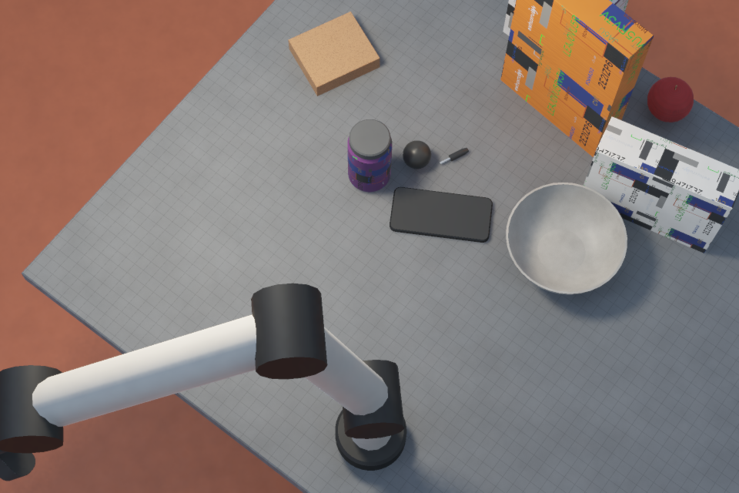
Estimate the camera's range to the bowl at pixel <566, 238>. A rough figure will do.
192 centimetres
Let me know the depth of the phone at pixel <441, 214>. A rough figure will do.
192 centimetres
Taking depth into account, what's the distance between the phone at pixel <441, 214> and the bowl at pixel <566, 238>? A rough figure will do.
19 centimetres
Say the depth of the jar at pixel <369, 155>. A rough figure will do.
184 centimetres
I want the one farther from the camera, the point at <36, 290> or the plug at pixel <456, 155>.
the point at <36, 290>
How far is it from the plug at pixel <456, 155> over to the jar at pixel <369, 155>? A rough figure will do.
18 centimetres
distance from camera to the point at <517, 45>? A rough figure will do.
191 centimetres
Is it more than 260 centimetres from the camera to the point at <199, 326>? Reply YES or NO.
NO
